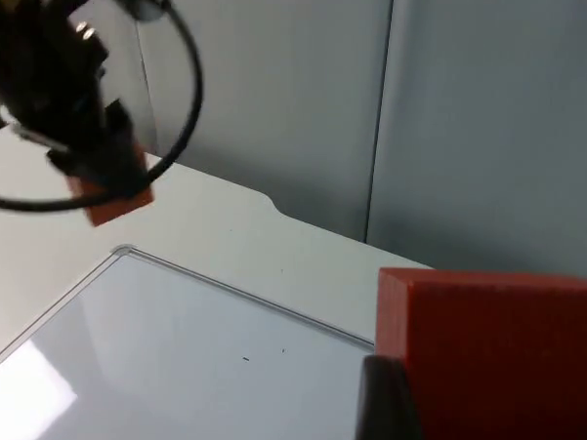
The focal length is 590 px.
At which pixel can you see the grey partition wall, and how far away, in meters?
(473, 115), 0.686 meters

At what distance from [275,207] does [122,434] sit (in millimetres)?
461

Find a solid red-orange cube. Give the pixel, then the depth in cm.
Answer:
(491,364), 10.7 cm

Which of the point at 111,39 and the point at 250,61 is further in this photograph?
the point at 111,39

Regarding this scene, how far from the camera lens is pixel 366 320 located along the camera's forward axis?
68.7cm

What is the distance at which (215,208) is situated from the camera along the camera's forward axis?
2.791ft

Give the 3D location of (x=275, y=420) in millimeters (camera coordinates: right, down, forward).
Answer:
(-17, 197, 577)

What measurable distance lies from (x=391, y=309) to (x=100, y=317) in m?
0.60

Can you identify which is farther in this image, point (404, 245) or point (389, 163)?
point (404, 245)

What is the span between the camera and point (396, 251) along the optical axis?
860mm

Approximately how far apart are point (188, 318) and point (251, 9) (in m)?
0.39

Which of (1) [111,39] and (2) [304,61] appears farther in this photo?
(1) [111,39]

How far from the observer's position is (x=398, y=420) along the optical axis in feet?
0.29

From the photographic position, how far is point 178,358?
63.4 centimetres

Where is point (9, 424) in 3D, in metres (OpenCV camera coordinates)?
(-0.273, 0.198, 0.572)

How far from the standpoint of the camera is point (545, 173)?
0.68 meters

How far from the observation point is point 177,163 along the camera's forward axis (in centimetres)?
101.1

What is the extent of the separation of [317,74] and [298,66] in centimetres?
2.9

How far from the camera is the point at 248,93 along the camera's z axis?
0.85 meters
